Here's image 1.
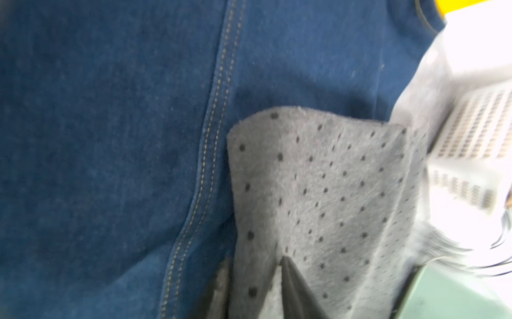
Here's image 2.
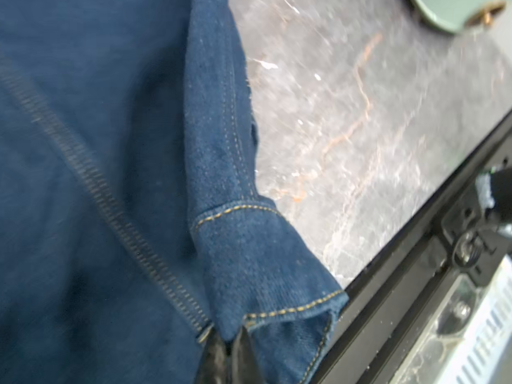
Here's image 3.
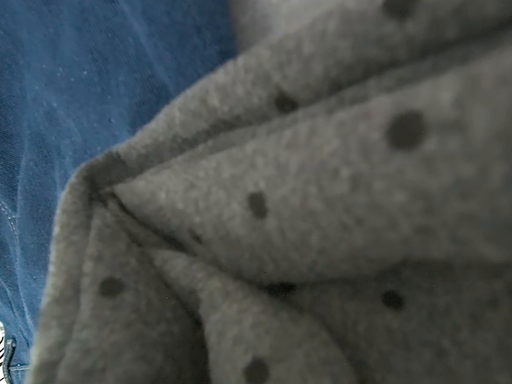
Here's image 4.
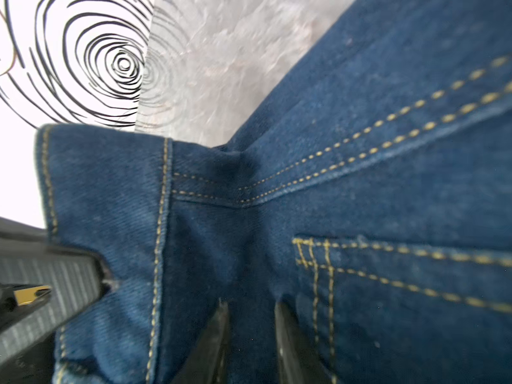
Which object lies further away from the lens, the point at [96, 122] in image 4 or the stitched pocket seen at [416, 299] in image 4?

The point at [96, 122] in image 4, I'd say.

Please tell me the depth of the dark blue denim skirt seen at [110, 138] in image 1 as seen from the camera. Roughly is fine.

It's roughly 8 centimeters from the lens.

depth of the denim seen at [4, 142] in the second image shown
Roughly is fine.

About 15 centimeters.

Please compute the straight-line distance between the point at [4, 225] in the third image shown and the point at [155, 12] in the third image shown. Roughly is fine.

My estimate is 19 centimeters.

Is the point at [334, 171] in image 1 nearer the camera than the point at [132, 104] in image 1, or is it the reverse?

Should be the point at [132, 104] in image 1.

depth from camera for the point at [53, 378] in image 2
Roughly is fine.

About 14 centimeters.

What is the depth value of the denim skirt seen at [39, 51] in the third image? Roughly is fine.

Estimated at 11 centimeters.

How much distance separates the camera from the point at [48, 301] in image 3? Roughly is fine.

The depth is 7 centimeters.

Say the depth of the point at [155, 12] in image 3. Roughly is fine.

About 7 centimeters.

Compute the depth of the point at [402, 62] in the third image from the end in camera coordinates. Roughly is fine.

The camera is 34 centimeters from the point at [402, 62] in the third image from the end.

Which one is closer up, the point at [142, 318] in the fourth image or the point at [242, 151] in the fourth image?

The point at [142, 318] in the fourth image, by the look of it.

